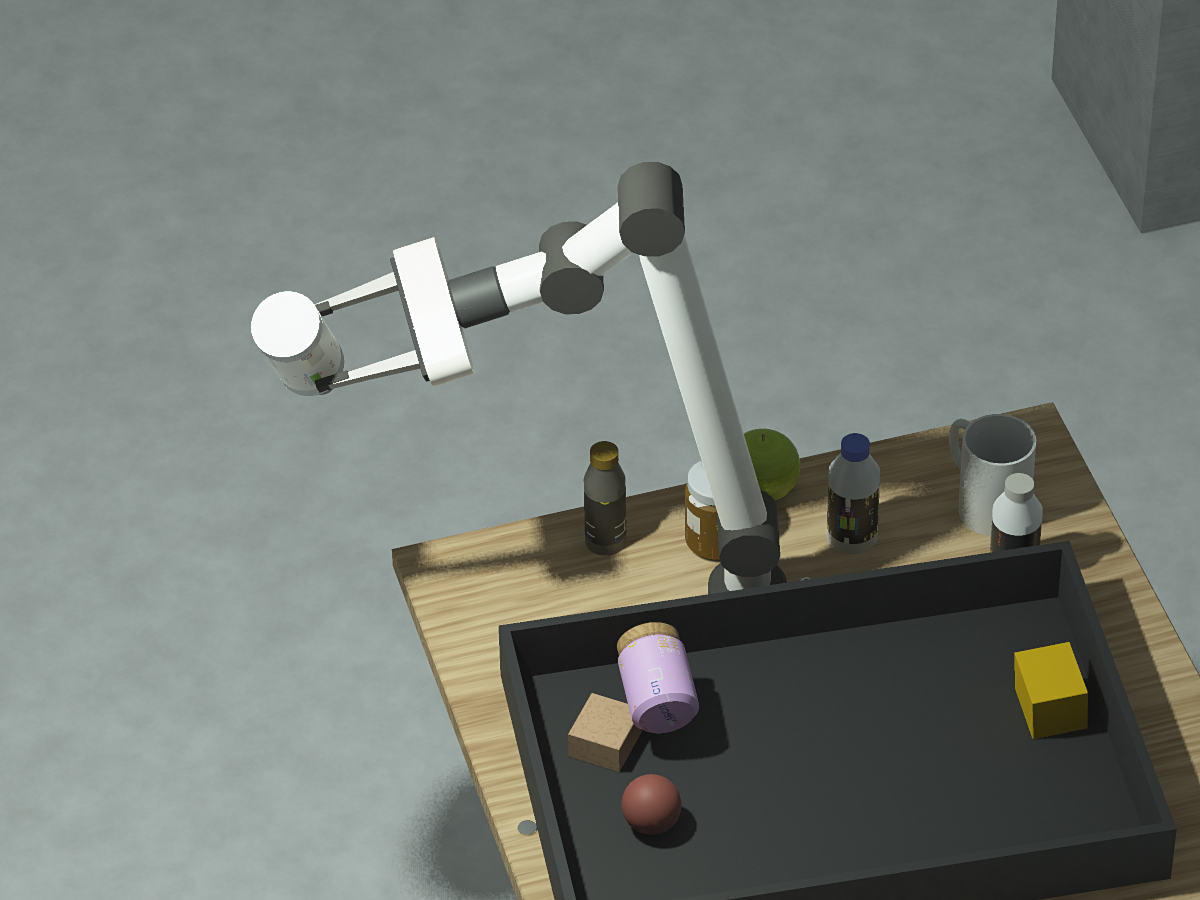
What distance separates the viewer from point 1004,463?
4.758 m

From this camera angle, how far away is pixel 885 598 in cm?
471.3

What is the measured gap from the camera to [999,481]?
15.659 feet

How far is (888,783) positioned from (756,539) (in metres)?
0.284

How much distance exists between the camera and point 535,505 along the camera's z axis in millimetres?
5873

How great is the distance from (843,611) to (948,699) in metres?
0.146

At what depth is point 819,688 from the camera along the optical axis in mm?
4675

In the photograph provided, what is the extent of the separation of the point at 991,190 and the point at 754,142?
34.1 centimetres

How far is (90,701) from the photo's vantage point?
5640 mm

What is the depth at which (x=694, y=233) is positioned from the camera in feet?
20.479

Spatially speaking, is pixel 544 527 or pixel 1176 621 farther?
pixel 1176 621

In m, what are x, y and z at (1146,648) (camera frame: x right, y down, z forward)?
(0.565, 0.205, 4.713)

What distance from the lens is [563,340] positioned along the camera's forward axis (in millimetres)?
6093

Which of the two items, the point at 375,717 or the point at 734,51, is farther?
the point at 734,51

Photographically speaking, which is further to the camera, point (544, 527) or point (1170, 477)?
point (1170, 477)

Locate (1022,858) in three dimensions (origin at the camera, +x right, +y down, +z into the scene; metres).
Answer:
(0.410, 0.396, 4.426)

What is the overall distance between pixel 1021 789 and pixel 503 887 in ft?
3.337
